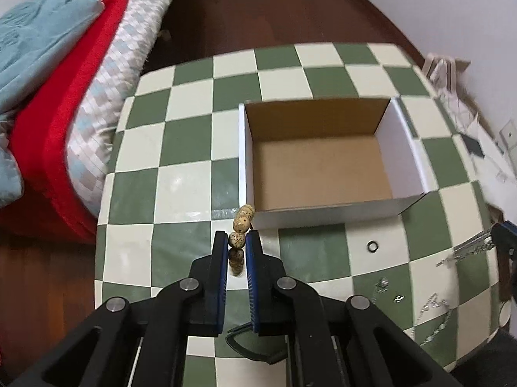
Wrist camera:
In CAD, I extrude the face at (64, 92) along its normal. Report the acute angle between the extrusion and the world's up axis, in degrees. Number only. 7
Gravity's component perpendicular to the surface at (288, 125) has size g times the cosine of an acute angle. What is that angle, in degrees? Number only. 87
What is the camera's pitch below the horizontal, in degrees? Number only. 68
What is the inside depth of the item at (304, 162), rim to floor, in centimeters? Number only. 6.9
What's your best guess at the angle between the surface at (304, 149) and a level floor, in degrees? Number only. 0
